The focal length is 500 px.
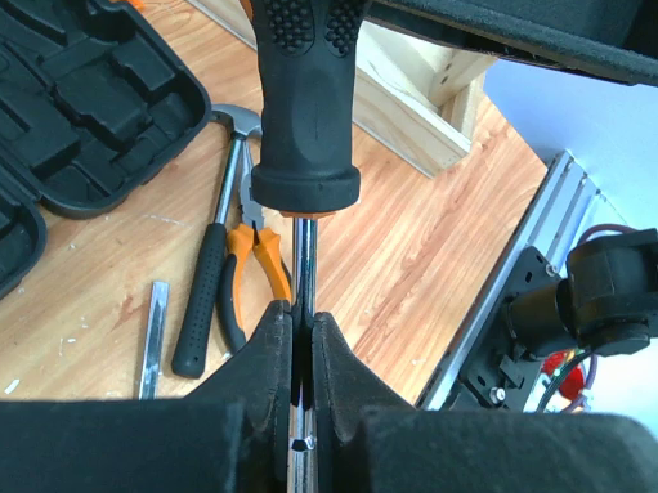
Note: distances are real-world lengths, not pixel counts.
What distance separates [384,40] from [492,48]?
1.431ft

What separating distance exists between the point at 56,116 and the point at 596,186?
678 millimetres

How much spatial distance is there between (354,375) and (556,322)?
15.56 inches

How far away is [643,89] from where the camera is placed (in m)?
0.616

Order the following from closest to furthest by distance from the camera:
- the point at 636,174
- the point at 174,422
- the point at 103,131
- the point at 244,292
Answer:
the point at 174,422 < the point at 103,131 < the point at 244,292 < the point at 636,174

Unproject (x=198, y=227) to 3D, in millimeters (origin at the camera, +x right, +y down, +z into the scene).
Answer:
(-93, -14, 356)

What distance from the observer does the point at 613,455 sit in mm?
32

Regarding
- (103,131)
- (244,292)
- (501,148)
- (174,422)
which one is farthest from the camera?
(501,148)

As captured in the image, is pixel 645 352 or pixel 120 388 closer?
pixel 120 388

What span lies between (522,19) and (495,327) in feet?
1.364

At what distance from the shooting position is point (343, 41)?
0.316 feet

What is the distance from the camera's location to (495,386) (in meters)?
0.447

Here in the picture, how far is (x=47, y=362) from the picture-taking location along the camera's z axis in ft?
0.898

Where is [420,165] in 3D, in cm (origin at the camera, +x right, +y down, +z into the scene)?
(9.1, -8.1, 50.7)

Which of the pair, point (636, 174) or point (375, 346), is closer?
point (375, 346)

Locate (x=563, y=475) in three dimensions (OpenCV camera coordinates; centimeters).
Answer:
(1.5, 1.4, 3.1)

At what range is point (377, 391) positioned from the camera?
0.085 m

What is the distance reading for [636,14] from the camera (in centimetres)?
10.6

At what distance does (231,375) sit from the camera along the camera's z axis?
9.0cm

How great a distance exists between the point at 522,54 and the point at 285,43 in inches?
2.89

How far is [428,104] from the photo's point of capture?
553 millimetres

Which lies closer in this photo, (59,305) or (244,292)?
(59,305)

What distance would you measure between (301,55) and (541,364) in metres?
0.465
